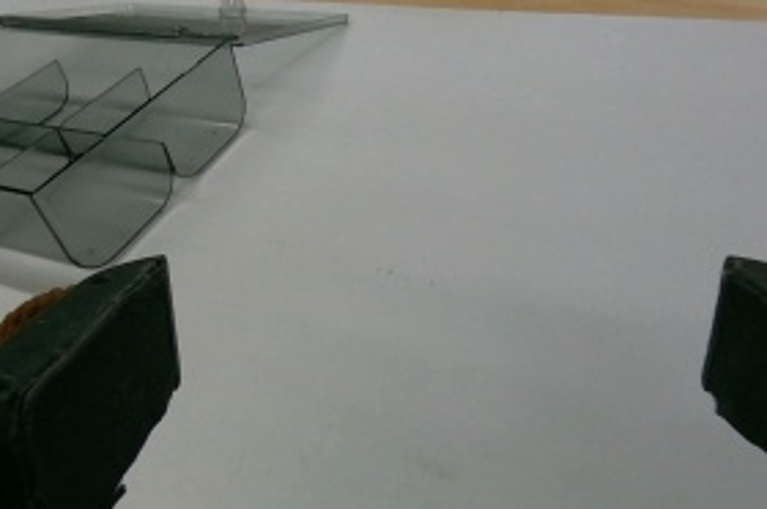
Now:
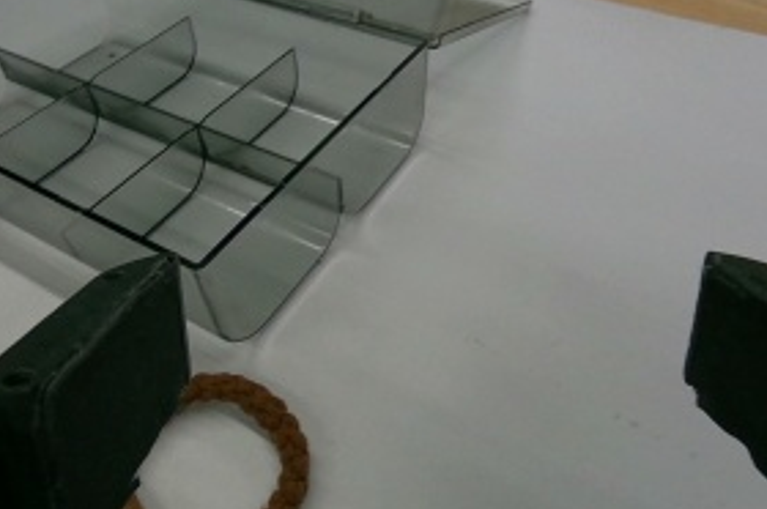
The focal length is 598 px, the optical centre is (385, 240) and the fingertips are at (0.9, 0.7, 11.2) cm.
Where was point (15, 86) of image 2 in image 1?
out of view
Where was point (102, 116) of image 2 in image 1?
out of view
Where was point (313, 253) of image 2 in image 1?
[153, 206]
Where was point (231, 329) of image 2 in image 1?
[79, 258]
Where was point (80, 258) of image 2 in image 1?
out of view
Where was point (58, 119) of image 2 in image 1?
out of view
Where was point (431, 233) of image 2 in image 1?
[253, 182]
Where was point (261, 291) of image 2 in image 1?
[109, 236]
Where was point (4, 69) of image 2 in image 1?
out of view
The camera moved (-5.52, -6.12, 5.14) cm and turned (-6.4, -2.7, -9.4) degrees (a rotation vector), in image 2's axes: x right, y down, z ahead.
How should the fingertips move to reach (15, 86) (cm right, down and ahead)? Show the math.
Match in image 1: out of view, so can't triangulate
Depth by eye ≈ 26.3 cm
Right of the camera ≈ -16.5 cm
Down from the camera ≈ -6.9 cm
Offset = (right, down, depth) - fingertips = (-16.5, -6.9, 26.3) - (0.9, 0.7, 11.2) = (-17.4, -7.6, 15.1) cm
Between the fingers? no
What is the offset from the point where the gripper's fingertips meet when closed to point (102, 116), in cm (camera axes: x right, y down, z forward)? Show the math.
Match in image 1: out of view, so can't triangulate
Depth by eye ≈ 24.2 cm
Right of the camera = (x - centre x) · depth / focal length = (102 - 385) · 24.2 / 598 = -11.5 cm
Down from the camera = (y - centre y) · depth / focal length = (116 - 240) · 24.2 / 598 = -5.0 cm
Offset = (right, down, depth) - fingertips = (-11.5, -5.0, 24.2) - (0.9, 0.7, 11.2) = (-12.4, -5.7, 13.0) cm
Between the fingers? no
